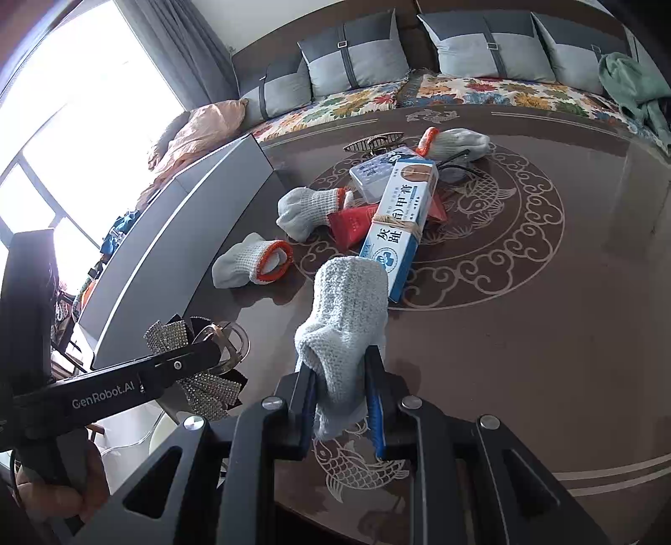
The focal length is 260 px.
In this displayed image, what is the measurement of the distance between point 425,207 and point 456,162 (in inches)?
5.27

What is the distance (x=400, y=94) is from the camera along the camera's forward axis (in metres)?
0.726

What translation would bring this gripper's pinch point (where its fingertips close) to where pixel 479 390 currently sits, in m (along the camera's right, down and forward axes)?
(0.099, 0.037, 0.025)

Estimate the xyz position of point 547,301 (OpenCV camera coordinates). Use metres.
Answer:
(0.174, 0.011, 0.164)

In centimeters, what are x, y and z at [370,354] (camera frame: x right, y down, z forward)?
(1.3, 2.8, 10.6)

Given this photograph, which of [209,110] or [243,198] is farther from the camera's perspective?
[209,110]

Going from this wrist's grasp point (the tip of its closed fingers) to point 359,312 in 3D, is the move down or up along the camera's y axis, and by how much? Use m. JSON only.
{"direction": "up", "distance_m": 0.026}

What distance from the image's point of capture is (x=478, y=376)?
0.161 meters

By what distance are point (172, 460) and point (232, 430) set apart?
0.023 metres

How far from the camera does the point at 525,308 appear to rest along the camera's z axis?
17.1cm

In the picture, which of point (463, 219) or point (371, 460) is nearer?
point (371, 460)

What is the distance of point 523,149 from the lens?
27.5 centimetres

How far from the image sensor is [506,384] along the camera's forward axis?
0.148 meters

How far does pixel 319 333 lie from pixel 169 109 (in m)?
2.703

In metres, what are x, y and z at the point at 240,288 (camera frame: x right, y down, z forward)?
(-0.127, 0.000, 0.315)

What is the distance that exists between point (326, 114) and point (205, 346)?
1.056 m

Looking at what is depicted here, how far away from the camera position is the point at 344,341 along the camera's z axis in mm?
103

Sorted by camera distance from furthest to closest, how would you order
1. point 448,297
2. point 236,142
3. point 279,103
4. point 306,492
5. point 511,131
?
point 279,103 > point 236,142 > point 511,131 > point 448,297 > point 306,492

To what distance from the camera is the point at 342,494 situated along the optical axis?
14.5 cm

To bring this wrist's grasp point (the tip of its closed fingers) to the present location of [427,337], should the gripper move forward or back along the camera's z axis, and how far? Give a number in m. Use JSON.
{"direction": "forward", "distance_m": 0.064}

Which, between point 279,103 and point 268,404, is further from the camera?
point 279,103

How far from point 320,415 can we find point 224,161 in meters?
0.442

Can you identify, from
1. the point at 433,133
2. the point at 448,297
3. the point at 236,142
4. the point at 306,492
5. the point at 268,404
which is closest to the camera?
the point at 268,404

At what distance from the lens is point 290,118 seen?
3.536ft

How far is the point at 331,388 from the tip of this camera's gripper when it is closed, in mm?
29

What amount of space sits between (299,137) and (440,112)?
363 millimetres

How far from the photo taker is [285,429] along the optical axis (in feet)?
0.230
